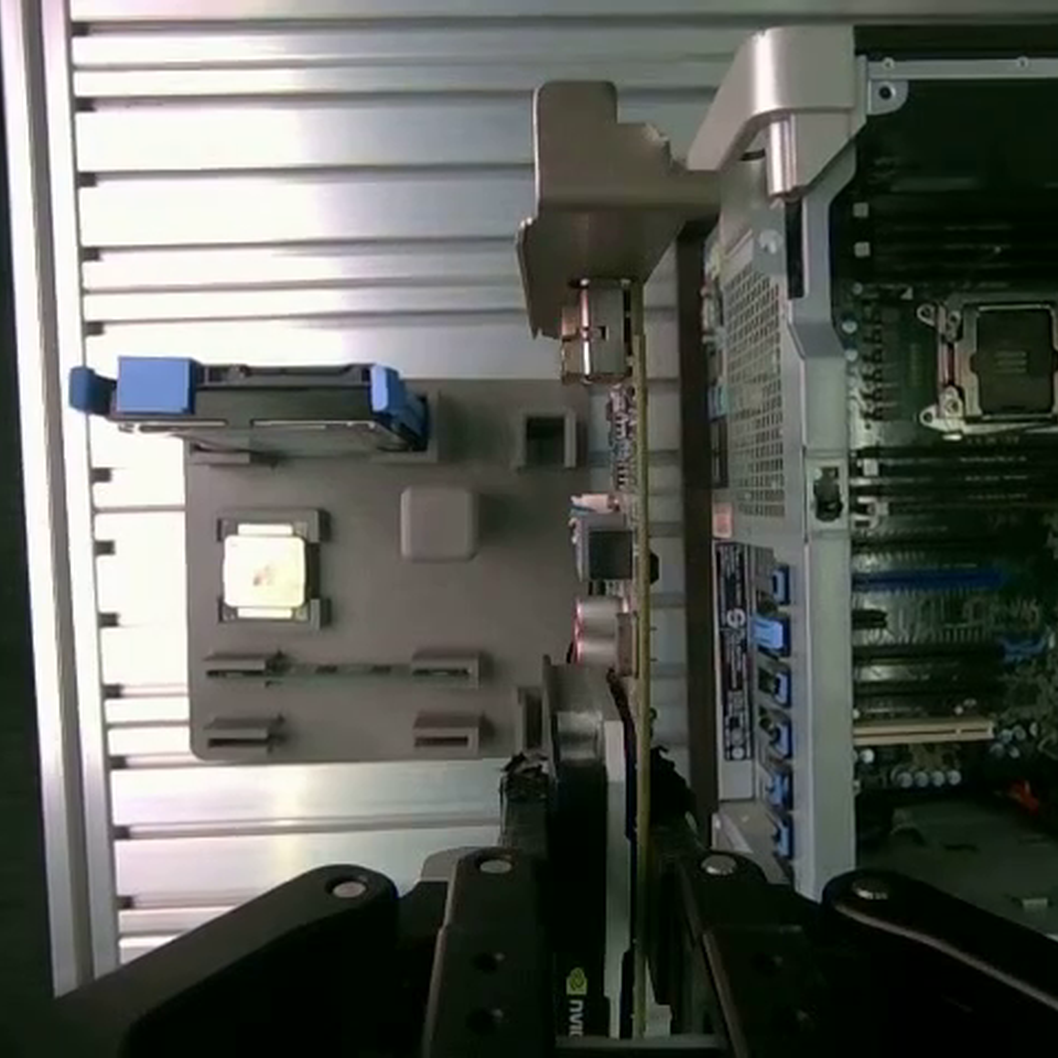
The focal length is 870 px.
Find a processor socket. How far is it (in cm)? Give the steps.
Pixel: (1010, 351)
Edge pixels: (1008, 293), (1010, 430)
Apparent size = √((1010 − 1008)² + (430 − 293)²) = 137 px
Real size ≈ 7.4 cm
Depth = focal length × real size ÷ apparent size = 870 × 7.4 ÷ 137 = 47.0 cm
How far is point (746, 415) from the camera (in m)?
0.394
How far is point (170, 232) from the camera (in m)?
0.474
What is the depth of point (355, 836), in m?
0.486
